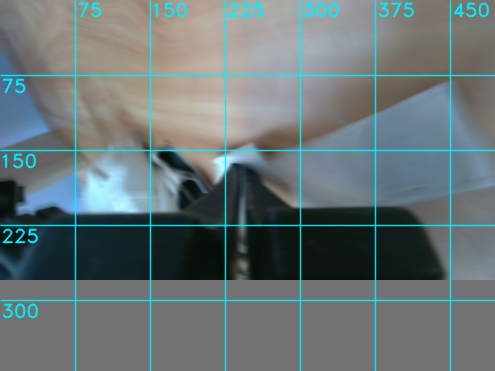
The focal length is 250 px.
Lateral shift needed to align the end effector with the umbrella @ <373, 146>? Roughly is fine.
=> 6cm right
